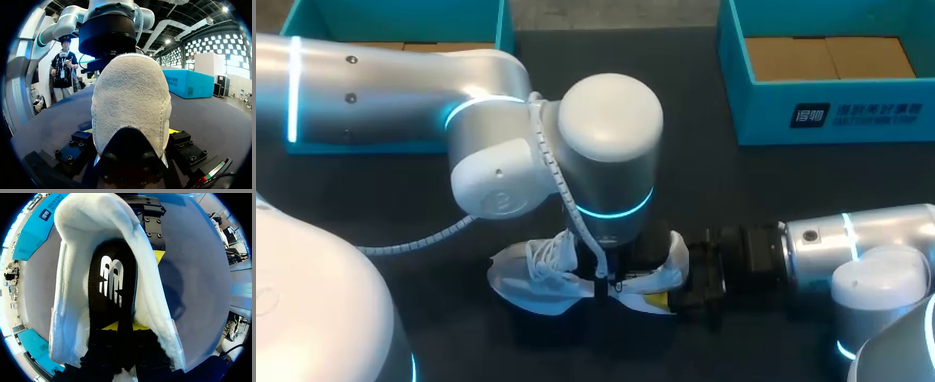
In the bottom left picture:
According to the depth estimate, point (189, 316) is 12.0 centimetres from the camera.
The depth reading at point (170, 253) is 12.1 centimetres.
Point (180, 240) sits 11.7 centimetres from the camera.
